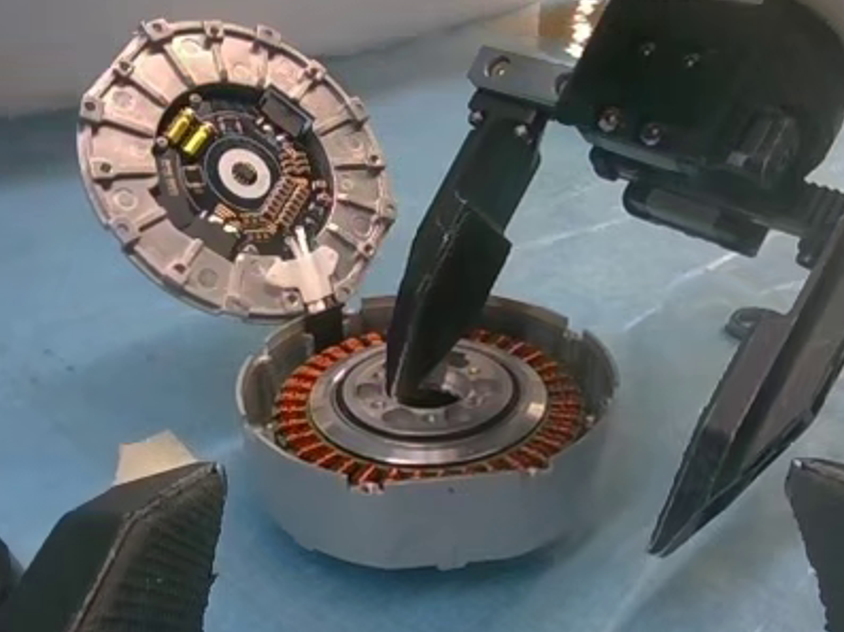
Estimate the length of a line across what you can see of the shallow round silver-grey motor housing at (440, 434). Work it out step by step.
Real size ≈ 8.5 cm
Edges: (245, 434), (606, 434)
Size in the image = 606 − 245 = 361 px
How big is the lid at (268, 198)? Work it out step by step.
Real size ≈ 8.5 cm
Edges: (109, 68), (363, 275)
Size in the image = √((363 − 109)² + (275 − 68)²) = 328 px
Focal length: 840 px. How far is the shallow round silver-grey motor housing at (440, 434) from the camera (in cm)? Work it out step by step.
Depth = focal length × real size / size in the image = 840 × 8.5 / 361 = 19.8 cm
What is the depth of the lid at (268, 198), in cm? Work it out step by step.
Depth = focal length × real size / size in the image = 840 × 8.5 / 328 = 21.8 cm
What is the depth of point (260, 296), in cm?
21.8
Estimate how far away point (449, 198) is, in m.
0.202
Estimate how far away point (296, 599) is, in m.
0.200
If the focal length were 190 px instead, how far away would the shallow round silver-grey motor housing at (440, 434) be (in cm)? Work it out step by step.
Depth = focal length × real size / size in the image = 190 × 8.5 / 361 = 4.5 cm
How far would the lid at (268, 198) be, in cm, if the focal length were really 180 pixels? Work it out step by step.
Depth = focal length × real size / size in the image = 180 × 8.5 / 328 = 4.7 cm
